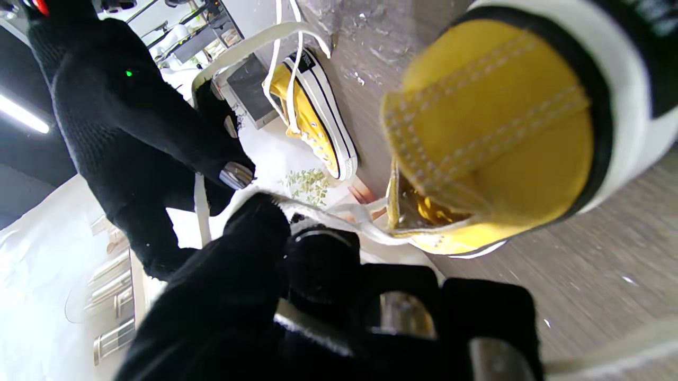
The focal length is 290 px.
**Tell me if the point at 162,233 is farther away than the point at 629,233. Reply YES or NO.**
YES

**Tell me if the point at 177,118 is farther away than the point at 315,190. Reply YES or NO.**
NO

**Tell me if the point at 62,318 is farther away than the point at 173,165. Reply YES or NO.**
YES

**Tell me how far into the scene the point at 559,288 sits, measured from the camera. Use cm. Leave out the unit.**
16.8

